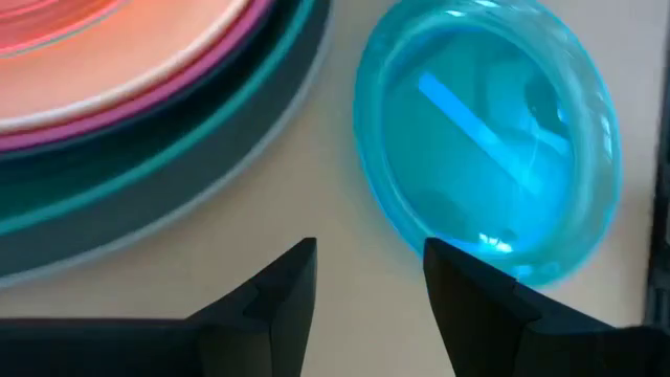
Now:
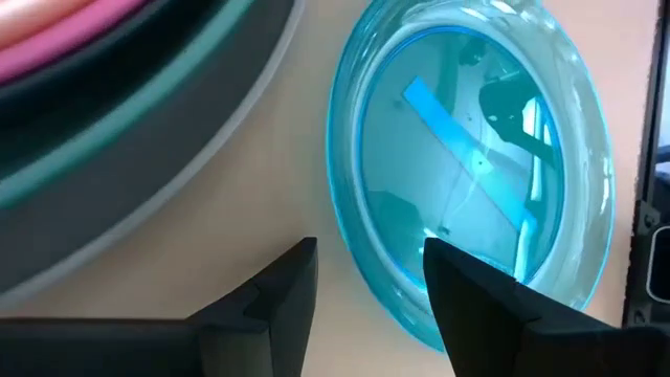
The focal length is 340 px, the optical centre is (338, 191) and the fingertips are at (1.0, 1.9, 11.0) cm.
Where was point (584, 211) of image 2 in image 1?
[588, 167]
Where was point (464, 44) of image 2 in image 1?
[464, 41]
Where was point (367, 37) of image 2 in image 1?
[378, 52]
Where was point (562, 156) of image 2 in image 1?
[566, 121]
